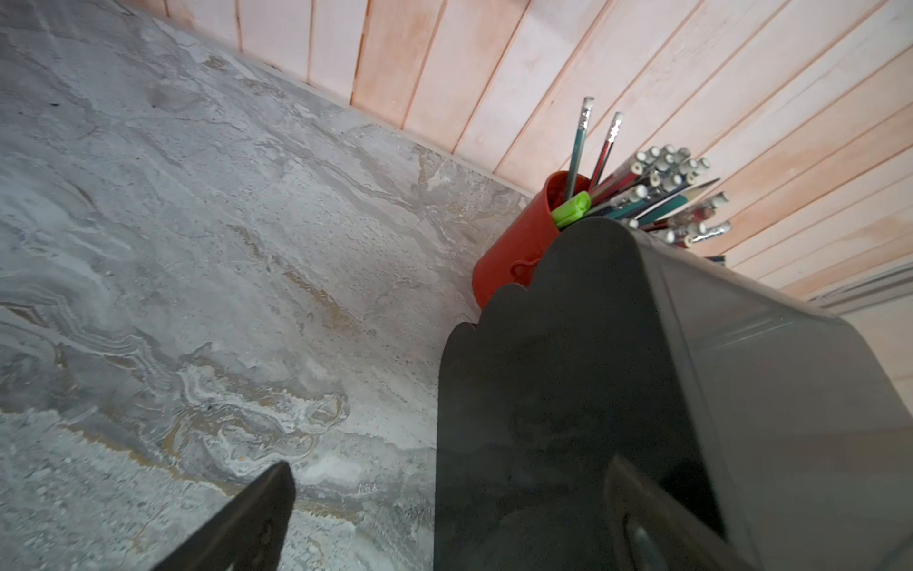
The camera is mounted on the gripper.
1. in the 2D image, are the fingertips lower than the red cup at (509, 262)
Yes.
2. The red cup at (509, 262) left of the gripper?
no
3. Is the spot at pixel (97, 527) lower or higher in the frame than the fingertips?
The spot at pixel (97, 527) is lower in the frame.
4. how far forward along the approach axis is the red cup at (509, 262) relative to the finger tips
Still 18.4 cm.
